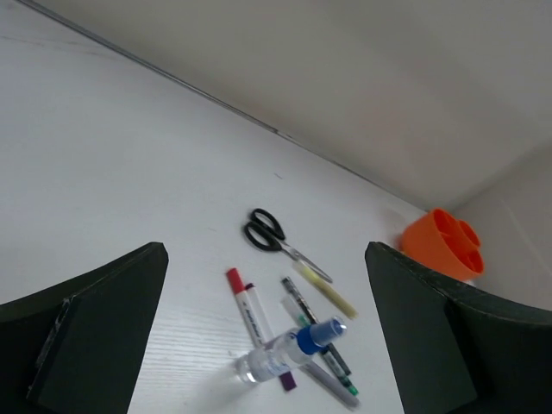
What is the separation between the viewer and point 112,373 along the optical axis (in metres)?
0.103

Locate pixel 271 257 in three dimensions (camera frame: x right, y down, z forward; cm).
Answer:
(-1.0, 6.0, 45.0)

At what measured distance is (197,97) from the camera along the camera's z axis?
564mm

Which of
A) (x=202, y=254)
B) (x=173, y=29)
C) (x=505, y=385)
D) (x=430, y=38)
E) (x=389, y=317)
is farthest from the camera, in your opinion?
(x=430, y=38)

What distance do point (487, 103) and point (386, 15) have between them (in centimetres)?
31.4

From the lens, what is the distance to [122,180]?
378mm

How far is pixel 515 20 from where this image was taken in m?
0.564

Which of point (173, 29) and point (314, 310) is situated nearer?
point (314, 310)

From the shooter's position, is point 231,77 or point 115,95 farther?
point 231,77

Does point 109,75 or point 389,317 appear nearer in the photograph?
point 389,317

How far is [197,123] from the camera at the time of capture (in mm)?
524

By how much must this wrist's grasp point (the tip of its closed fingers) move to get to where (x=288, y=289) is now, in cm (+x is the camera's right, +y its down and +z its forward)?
(1.9, 8.2, 28.1)

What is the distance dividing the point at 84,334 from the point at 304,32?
1.877ft

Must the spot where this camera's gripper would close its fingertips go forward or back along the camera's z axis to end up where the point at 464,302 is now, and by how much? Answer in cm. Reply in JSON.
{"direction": "back", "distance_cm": 7.0}

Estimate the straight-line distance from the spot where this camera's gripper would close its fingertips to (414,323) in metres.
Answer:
0.070

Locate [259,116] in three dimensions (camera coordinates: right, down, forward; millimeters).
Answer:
(-38, -189, 664)

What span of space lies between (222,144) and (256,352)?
322 millimetres

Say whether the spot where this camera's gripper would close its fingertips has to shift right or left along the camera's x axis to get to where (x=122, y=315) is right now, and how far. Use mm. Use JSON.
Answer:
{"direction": "left", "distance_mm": 45}

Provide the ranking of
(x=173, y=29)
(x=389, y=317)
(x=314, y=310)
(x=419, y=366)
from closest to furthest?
(x=419, y=366), (x=389, y=317), (x=314, y=310), (x=173, y=29)

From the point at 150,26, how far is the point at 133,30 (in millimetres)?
29

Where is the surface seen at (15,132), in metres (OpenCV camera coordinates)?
(-0.263, -0.080, 0.334)

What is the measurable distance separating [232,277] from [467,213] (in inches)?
32.51

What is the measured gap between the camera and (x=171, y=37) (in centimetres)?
53.5

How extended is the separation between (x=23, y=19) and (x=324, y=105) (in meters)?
0.479

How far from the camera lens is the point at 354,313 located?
48.2cm

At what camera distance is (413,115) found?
700mm

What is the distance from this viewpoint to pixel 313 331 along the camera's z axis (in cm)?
27.1
